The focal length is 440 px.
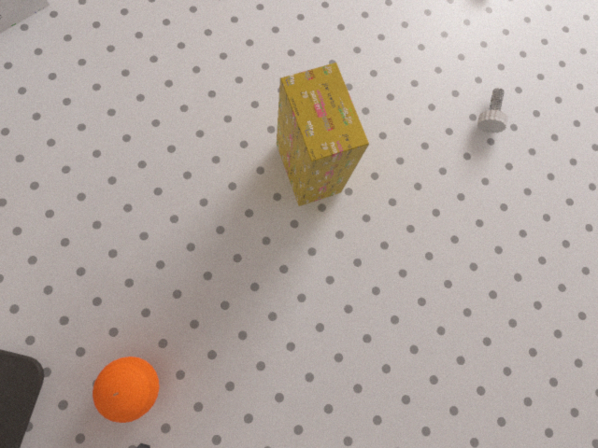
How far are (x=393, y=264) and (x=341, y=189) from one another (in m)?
0.121

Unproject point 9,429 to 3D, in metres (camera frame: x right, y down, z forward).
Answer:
(-0.329, 0.235, 0.507)

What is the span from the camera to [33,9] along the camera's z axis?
2.047 feet

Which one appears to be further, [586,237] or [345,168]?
[586,237]

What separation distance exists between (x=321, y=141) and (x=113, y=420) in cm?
37.2

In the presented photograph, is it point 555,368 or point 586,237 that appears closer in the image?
point 555,368

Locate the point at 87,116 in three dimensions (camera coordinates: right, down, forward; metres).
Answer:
(-0.288, -0.147, 0.605)

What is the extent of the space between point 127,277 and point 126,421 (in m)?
0.169

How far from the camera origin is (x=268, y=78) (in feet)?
2.087

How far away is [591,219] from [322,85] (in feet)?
1.465

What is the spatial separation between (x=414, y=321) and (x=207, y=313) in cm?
26.5

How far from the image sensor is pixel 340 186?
0.568 metres

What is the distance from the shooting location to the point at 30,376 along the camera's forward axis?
1.707 ft

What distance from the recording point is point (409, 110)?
64.2cm

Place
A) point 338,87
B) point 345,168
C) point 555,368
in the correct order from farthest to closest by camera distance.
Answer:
point 555,368 → point 345,168 → point 338,87

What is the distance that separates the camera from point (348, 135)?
439 millimetres

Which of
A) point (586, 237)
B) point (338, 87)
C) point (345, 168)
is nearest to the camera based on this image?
point (338, 87)

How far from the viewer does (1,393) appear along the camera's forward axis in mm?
514

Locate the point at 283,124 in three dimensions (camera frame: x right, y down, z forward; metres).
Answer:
(-0.018, -0.115, 0.513)

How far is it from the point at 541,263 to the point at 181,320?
484mm

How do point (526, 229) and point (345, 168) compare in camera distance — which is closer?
point (345, 168)

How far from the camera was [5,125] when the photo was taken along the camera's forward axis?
1.947 feet

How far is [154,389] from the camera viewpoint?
1.629 feet
